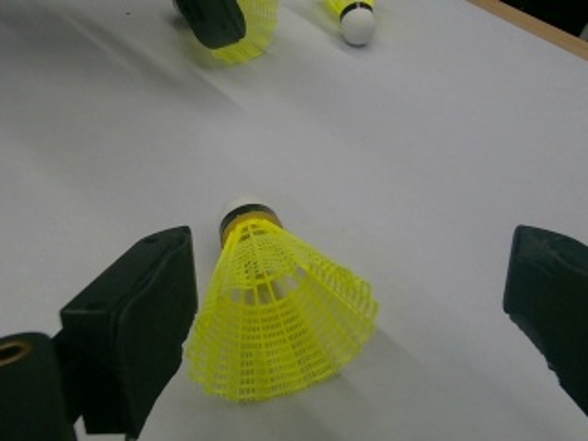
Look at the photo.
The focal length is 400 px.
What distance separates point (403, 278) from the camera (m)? Somewhere near 0.19m.
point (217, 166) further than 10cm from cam Yes.
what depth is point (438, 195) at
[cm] About 22cm from the camera.
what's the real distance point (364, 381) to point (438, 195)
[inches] They're about 5in apart.
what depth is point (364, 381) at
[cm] It's about 16cm away.
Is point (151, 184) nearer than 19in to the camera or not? Yes.
